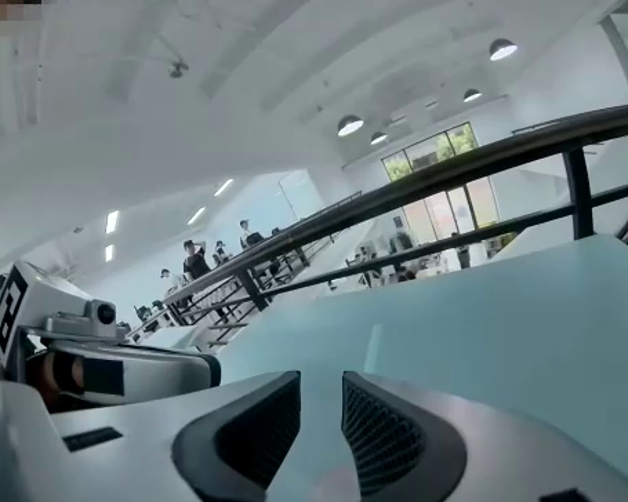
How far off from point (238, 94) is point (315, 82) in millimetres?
1633

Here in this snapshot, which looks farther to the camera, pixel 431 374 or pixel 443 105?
pixel 443 105

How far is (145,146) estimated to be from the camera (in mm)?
2443

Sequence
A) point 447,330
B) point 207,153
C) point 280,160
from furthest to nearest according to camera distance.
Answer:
point 280,160 → point 207,153 → point 447,330

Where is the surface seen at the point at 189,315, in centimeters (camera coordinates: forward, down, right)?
(201.2, 67.5, -135.6)

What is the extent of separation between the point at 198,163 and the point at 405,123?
590.2 cm

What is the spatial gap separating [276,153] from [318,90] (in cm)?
172.9

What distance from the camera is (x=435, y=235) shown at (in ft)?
24.229

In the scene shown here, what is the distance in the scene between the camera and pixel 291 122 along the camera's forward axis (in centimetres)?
489.6

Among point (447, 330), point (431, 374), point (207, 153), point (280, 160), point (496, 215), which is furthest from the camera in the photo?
point (496, 215)

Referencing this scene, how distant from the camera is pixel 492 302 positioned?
13.91 inches

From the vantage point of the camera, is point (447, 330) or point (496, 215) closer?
point (447, 330)

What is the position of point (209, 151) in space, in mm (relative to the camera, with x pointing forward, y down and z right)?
(3305, -1776, -1822)

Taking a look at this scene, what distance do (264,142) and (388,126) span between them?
13.320ft

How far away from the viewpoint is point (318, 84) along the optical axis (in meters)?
3.949

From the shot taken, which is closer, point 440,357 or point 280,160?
point 440,357

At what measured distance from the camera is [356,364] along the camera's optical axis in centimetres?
40.3

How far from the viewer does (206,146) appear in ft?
10.691

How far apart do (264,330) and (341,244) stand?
15.973 feet

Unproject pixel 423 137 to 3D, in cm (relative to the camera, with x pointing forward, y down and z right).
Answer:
(620.7, -391.9, 363.7)

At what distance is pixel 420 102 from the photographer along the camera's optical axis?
5148mm

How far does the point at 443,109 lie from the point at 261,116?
5459mm

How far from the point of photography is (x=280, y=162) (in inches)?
185.57
